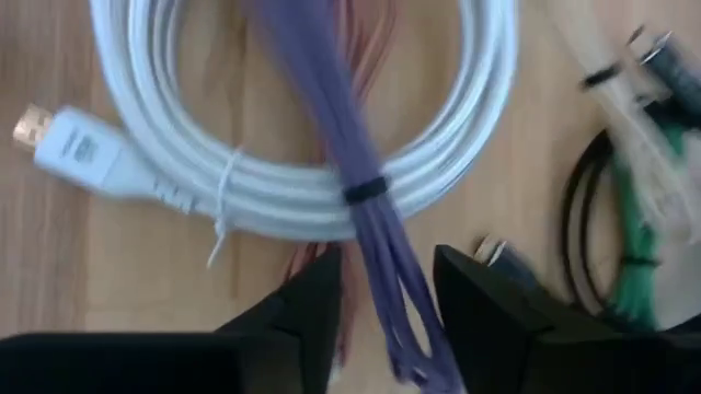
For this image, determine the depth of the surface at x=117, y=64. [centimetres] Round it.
9 centimetres.

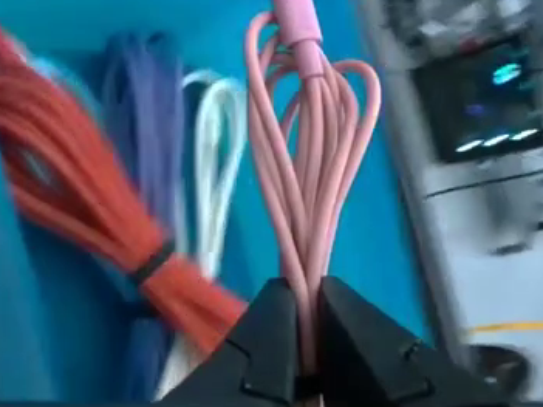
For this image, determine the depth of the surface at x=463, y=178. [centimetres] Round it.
254 centimetres.

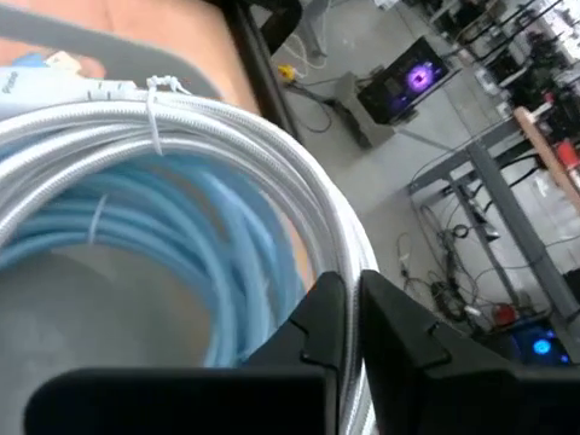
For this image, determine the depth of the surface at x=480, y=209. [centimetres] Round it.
272 centimetres.

